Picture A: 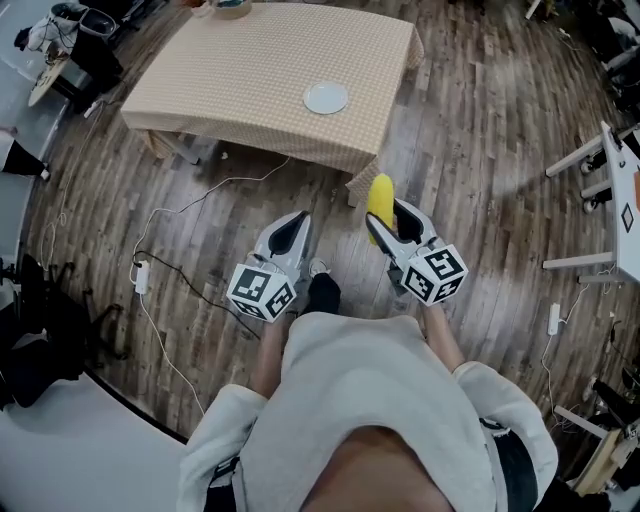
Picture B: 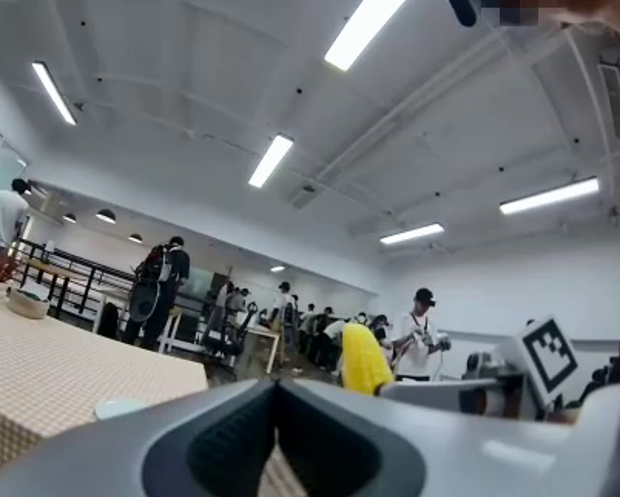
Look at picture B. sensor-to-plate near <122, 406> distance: 0.38 meters
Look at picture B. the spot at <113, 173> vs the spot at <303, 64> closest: The spot at <303, 64>
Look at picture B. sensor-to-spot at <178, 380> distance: 0.71 meters
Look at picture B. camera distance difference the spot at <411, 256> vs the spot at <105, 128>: 2.28 meters
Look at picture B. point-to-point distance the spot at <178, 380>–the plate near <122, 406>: 0.35 meters
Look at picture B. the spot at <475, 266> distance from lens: 4.11 meters
